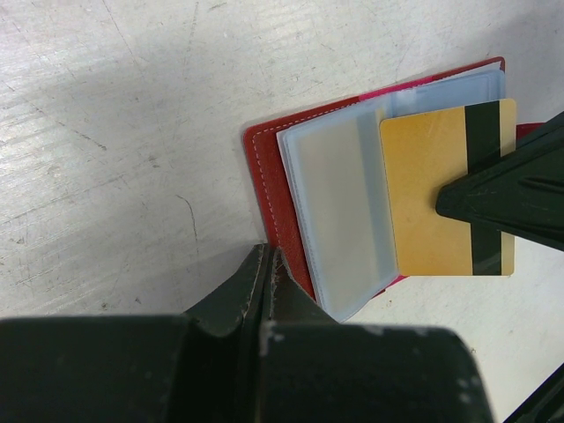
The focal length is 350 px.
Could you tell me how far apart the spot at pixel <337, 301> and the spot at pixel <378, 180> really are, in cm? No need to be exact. My estimate is 6 cm.
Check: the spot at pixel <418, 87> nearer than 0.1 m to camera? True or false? False.
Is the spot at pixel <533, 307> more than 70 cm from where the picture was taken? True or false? False.
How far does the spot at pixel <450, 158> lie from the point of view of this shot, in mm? 154 mm or so.
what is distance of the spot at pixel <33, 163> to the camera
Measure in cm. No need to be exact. Roughly 11 cm from the viewpoint.
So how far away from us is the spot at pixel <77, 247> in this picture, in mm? It's about 119 mm away.
